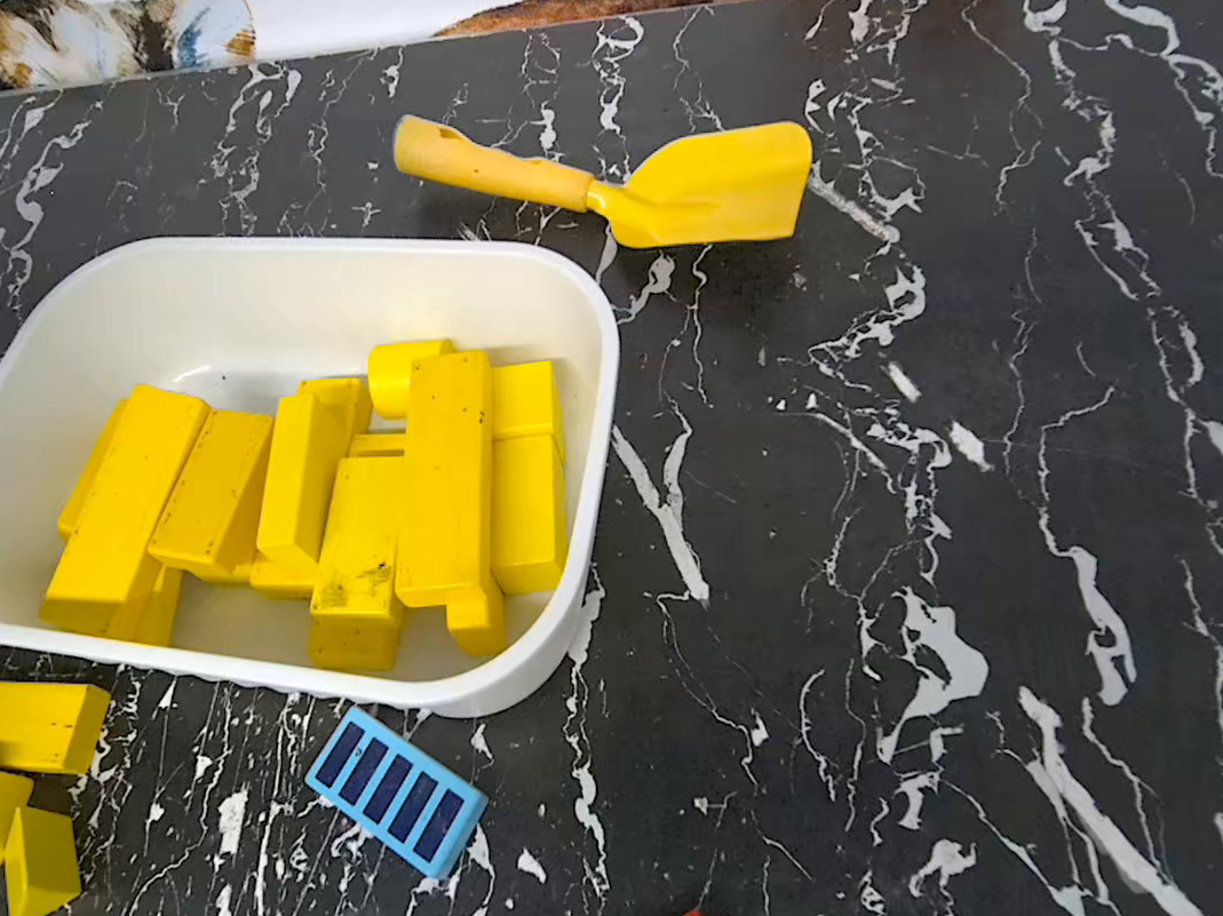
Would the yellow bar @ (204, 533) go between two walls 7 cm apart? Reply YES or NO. YES.
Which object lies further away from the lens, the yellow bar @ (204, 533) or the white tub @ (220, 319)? My answer is the white tub.
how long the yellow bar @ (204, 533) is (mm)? Best guess, 61 mm.
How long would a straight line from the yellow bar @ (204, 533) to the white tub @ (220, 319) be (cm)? Estimated: 11.2 cm.
